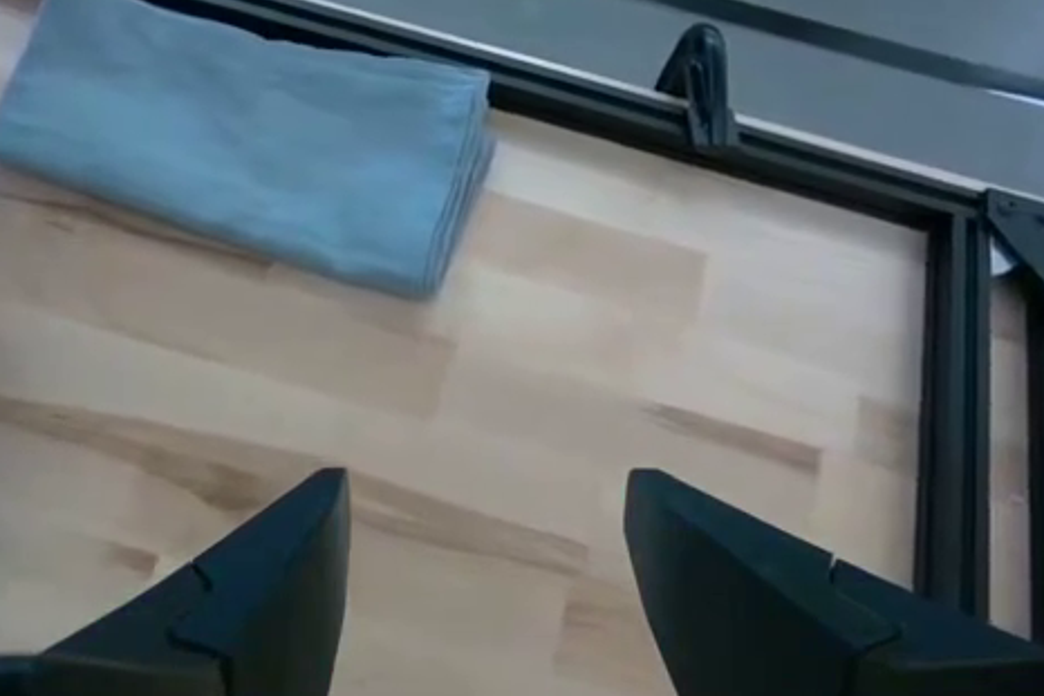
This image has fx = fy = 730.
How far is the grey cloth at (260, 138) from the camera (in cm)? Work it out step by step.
Real size ≈ 24.6 cm
Endpoints: (10, 76), (478, 192)
Size in pixels = sqrt((478 - 10)^2 + (192 - 76)^2) = 482 px
Depth = focal length * real size / size in pixels = 730 * 24.6 / 482 = 37.3 cm
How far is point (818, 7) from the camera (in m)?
1.61
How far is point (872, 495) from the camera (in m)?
0.34
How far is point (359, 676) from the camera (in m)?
0.30
